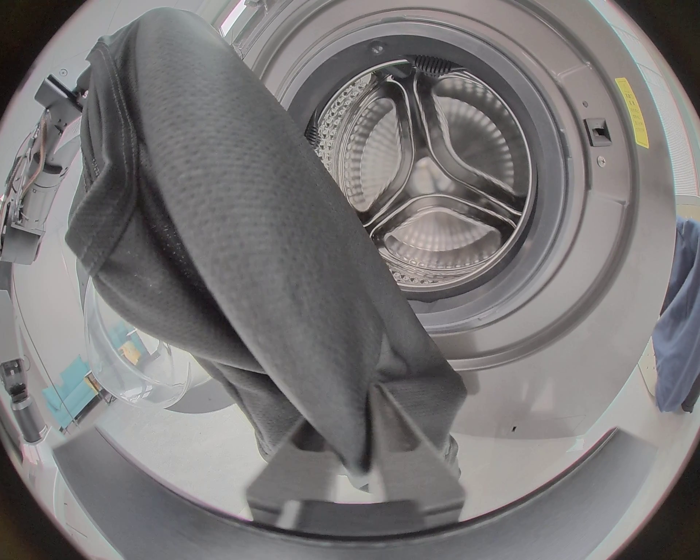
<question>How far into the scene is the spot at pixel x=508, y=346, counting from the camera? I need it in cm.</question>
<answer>It's about 16.0 centimeters away.</answer>
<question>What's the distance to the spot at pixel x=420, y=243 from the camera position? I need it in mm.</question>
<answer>459 millimeters or so.</answer>
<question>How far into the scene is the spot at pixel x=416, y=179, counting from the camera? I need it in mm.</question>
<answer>It's about 374 millimeters away.</answer>
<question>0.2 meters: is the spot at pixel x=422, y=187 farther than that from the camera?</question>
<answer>yes</answer>
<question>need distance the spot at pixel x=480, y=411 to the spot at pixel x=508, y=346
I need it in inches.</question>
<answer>About 5.9 inches apart.</answer>
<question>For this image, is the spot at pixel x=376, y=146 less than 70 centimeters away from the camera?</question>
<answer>yes</answer>
